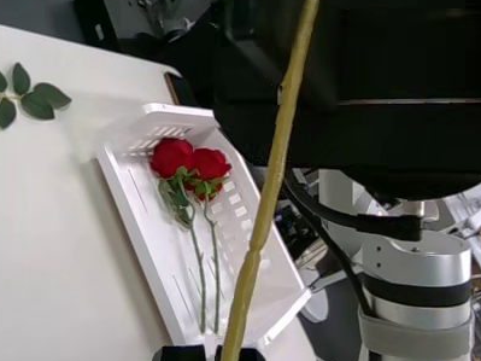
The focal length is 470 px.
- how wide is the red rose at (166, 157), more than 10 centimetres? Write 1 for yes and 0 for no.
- 0
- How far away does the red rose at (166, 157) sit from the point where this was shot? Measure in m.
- 0.782 metres.
